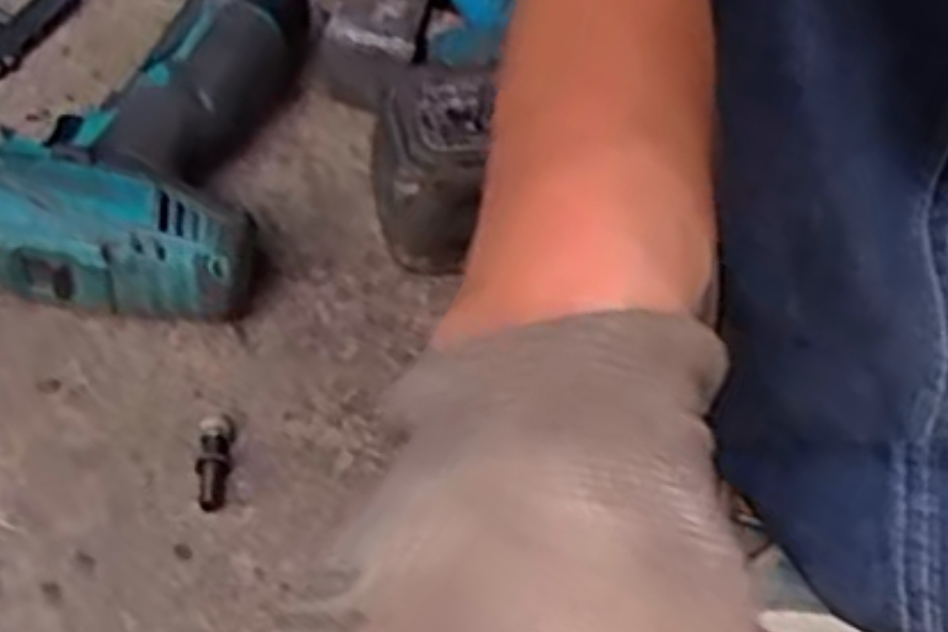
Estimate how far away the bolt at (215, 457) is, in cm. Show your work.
Opposite edges: (219, 413), (208, 512)
Real span ≈ 3.7 cm
Apparent span = √((219 - 208)² + (512 - 413)²) = 100 px
Focal length ≈ 1350 px
Distance from the camera = focal length · real span / apparent span = 1350 · 3.7 / 100 = 50.0 cm
